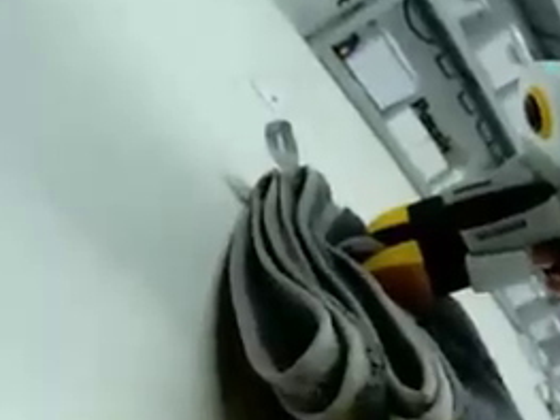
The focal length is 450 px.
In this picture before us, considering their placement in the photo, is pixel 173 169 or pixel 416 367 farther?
pixel 173 169

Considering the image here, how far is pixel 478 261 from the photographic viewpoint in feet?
0.766

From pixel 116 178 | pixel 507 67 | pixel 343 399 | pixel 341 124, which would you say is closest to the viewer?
pixel 343 399

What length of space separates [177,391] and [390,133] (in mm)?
2456

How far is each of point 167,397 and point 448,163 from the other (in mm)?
2958

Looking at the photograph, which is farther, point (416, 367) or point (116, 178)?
point (116, 178)

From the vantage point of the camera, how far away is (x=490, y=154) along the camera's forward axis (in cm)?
287.2

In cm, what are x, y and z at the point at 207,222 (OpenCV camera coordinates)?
(-3.4, 0.6, 21.2)

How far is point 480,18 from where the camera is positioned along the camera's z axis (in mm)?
2036

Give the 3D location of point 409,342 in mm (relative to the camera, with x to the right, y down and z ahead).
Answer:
(45, 47, 150)

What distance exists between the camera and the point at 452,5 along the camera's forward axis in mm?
1996

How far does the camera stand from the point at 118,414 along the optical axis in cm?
10.8

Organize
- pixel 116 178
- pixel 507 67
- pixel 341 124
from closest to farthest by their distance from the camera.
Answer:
pixel 116 178 → pixel 341 124 → pixel 507 67

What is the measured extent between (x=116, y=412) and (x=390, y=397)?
0.083 m

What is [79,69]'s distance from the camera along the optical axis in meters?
0.187

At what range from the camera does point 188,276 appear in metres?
0.175

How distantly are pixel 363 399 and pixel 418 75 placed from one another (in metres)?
2.798

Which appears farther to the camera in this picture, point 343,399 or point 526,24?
point 526,24

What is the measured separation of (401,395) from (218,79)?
0.913 feet

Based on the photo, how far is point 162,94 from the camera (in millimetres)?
247

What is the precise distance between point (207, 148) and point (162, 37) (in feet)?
0.322

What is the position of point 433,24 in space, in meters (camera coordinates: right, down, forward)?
(0.858, -1.132, 2.451)

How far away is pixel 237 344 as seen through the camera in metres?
0.172
